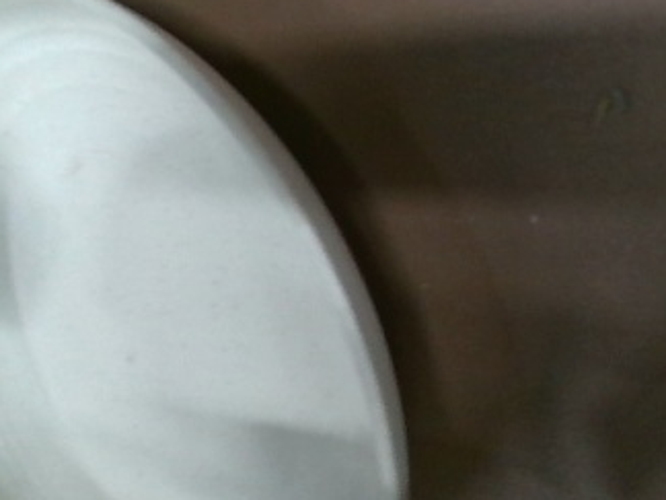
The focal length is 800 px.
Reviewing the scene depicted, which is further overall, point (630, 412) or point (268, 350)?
point (268, 350)

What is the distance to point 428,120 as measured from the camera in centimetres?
15.2

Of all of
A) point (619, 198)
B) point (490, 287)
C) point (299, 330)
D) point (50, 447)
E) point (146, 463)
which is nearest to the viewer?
point (619, 198)

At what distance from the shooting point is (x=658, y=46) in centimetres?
12.2

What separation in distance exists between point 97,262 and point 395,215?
96mm

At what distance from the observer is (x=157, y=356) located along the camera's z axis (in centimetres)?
21.9

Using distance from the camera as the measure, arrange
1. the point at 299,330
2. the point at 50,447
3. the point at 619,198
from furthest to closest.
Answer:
the point at 50,447 > the point at 299,330 > the point at 619,198

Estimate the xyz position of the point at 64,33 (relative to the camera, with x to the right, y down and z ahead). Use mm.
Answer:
(-61, -50, 192)

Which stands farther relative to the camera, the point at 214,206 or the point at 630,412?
the point at 214,206

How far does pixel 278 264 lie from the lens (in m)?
0.180

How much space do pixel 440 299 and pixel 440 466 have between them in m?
0.040

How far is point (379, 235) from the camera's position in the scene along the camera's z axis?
0.549 feet

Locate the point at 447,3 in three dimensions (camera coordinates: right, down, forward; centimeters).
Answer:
(2.1, -4.5, 14.3)

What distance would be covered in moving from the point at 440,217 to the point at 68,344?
0.135m

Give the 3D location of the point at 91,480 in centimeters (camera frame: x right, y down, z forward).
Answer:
(-7.4, 7.2, 25.7)

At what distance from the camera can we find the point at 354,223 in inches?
6.70

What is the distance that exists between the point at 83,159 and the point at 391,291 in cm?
9.2

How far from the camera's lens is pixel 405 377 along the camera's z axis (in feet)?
0.571

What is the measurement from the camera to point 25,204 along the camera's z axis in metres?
0.233

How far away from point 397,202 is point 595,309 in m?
0.045

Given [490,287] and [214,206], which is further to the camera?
[214,206]

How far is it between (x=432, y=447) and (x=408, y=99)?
0.076 metres

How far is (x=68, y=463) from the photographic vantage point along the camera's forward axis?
10.29 inches
